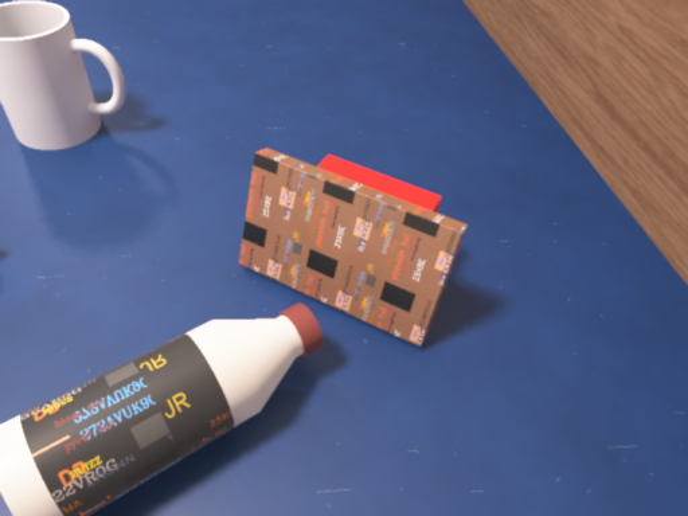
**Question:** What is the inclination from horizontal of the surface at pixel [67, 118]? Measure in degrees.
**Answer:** 90°

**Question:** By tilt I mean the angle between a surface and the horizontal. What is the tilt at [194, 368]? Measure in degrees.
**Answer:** 13°

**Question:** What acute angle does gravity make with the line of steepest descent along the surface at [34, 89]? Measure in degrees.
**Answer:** 0°

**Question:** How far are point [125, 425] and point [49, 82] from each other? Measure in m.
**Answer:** 0.318 metres

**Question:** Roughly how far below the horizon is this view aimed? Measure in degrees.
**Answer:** 47°

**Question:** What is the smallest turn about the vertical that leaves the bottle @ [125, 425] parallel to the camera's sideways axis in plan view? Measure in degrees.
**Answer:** 37°

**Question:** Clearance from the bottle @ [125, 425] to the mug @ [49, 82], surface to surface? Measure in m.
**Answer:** 0.261 metres

